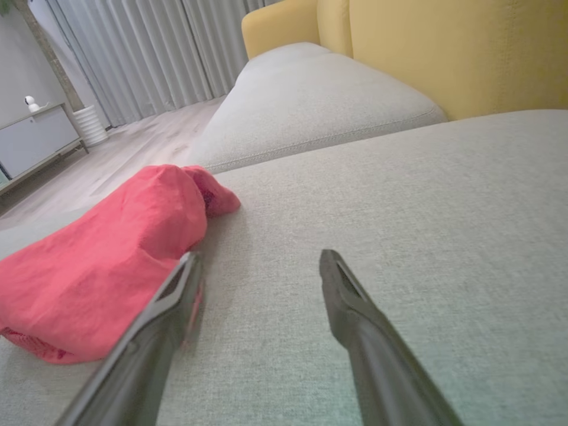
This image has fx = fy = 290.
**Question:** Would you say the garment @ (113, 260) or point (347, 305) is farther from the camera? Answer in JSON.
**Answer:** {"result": "garment @ (113, 260)"}

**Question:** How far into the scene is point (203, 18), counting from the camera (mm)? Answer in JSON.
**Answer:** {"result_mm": 3169}

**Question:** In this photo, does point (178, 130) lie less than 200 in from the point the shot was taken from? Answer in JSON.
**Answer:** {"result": true}

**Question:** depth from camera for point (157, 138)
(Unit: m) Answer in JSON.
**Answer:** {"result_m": 2.490}

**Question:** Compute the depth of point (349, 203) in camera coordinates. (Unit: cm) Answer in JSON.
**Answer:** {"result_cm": 26.8}

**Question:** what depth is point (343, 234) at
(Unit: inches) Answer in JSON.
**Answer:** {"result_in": 9.2}

